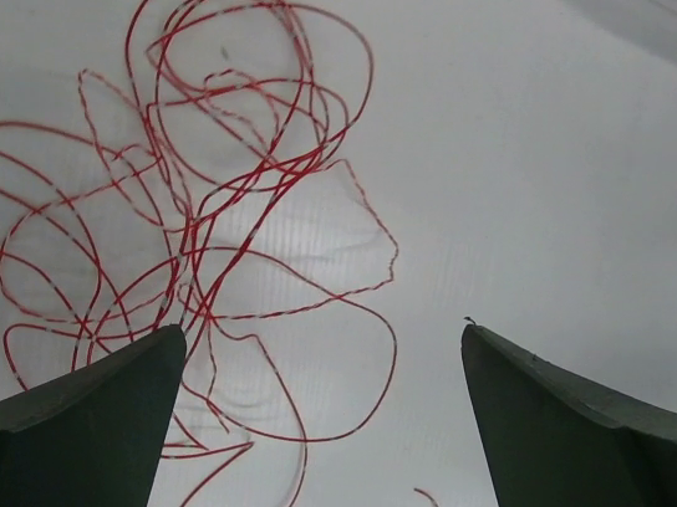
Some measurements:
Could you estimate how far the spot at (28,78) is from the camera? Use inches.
8.3 inches.
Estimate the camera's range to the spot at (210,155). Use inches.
9.7 inches.
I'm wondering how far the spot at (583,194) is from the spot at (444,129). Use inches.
4.8 inches.
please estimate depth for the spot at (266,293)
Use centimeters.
26.4 centimeters.
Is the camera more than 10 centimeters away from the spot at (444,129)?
Yes.
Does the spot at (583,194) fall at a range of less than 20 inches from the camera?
Yes.
